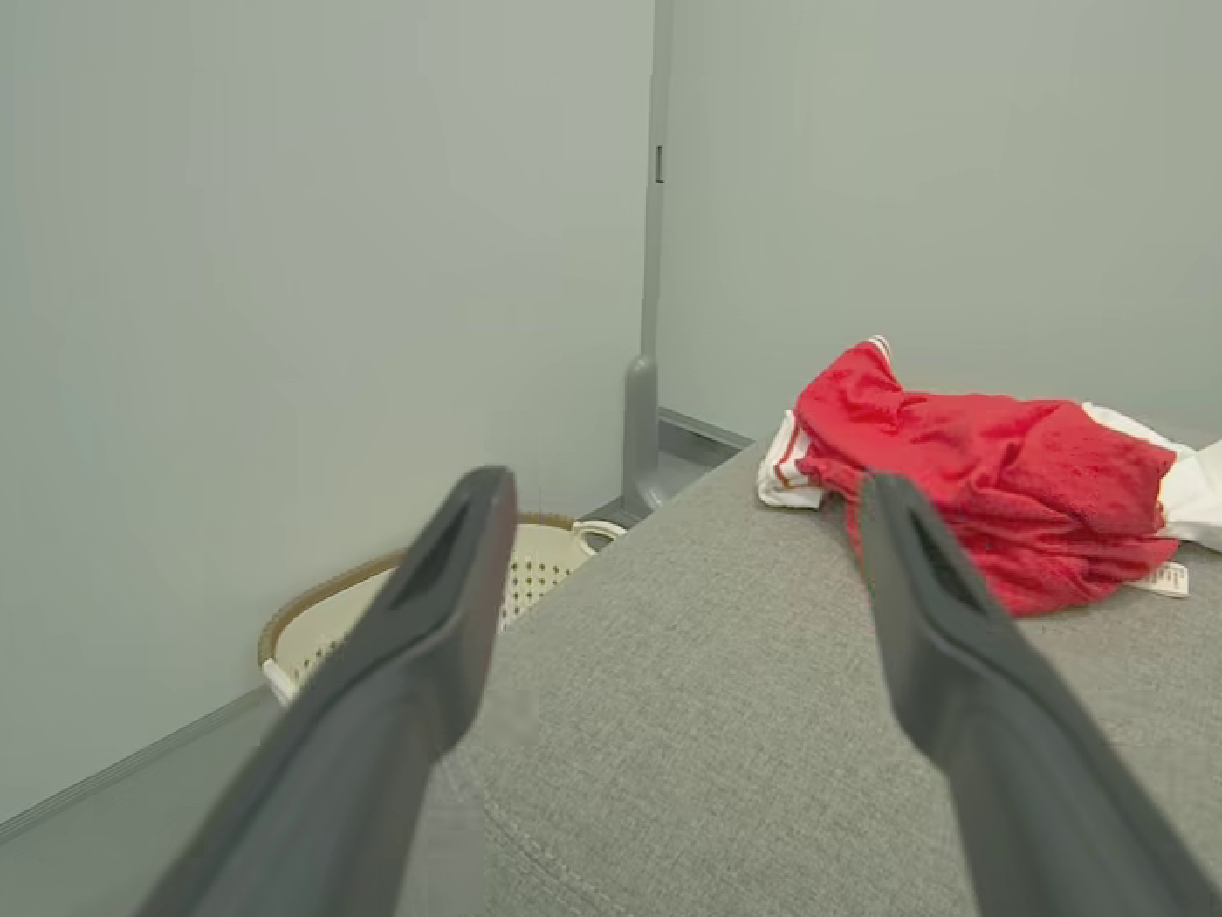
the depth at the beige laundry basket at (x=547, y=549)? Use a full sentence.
From the lens, the beige laundry basket at (x=547, y=549) is about 80.5 cm away.
